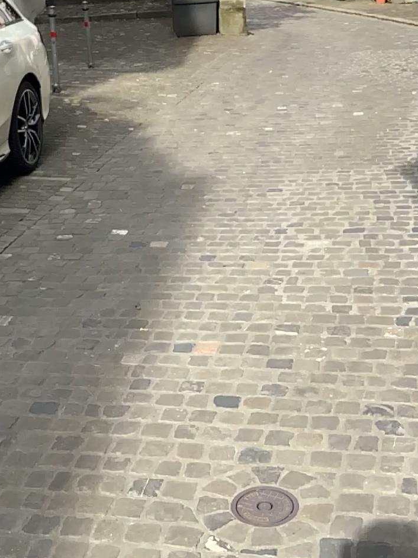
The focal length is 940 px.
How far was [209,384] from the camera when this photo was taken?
3405 mm

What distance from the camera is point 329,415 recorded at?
315 centimetres

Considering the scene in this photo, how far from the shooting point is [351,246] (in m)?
4.61

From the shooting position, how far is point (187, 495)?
9.11 ft

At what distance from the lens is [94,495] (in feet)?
9.18

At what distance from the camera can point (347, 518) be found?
8.68 ft

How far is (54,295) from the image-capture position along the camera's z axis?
4307 mm

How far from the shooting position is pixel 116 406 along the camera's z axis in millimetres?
3288

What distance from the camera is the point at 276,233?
4881mm
